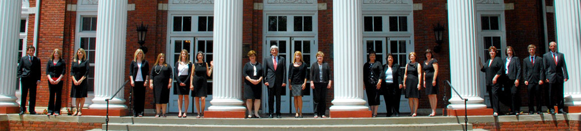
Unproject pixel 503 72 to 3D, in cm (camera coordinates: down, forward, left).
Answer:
(14, 917, -455)

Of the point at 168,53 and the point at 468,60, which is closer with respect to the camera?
the point at 468,60

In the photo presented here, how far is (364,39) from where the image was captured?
12.4 metres

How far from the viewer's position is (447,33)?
40.0 ft

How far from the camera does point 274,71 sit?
927 centimetres

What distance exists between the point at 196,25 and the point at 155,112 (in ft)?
8.97

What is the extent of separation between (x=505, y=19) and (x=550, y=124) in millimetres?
4198

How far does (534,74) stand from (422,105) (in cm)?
330

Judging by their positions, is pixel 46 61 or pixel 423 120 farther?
pixel 46 61

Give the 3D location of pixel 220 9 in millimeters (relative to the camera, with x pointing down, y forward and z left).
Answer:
(-1198, 9203, 1502)

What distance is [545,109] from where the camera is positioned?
12.0 metres

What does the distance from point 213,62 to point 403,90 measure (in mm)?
6180

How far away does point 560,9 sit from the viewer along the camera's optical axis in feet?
32.6

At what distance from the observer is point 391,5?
41.1ft

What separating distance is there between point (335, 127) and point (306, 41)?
185 inches

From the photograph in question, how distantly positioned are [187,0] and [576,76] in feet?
33.3

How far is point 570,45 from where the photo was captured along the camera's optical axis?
32.0 ft

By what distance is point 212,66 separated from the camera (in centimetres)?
996

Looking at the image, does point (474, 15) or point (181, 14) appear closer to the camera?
point (474, 15)

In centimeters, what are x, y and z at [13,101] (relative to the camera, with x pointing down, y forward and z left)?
(83, 1004, 647)

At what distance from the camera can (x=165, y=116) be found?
9.41 metres
